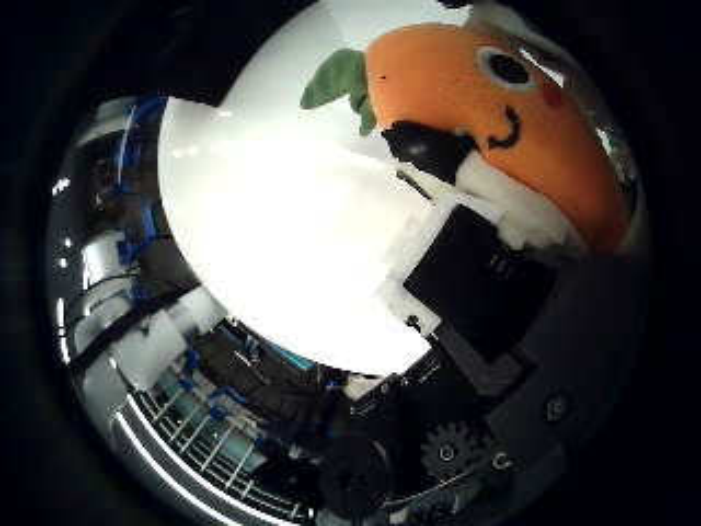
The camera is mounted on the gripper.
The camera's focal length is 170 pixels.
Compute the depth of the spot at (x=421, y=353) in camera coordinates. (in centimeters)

19.5 centimeters.

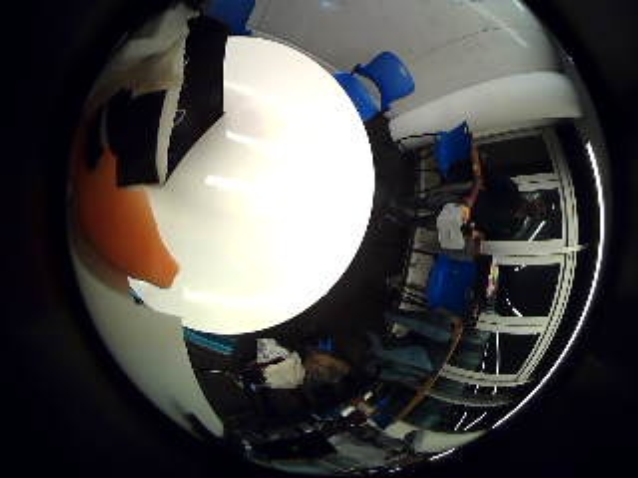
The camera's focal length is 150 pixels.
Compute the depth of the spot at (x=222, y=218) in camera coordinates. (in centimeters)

32.8 centimeters.

